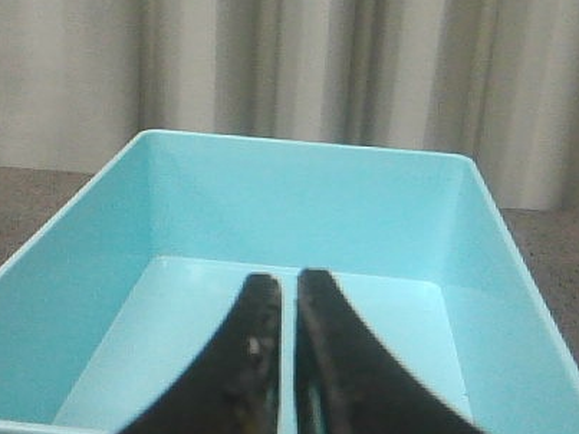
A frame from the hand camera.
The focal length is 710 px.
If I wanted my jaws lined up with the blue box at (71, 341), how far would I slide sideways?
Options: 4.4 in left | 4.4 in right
4.4 in left
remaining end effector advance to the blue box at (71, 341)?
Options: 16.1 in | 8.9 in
8.9 in
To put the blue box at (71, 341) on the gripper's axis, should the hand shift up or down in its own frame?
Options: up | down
down
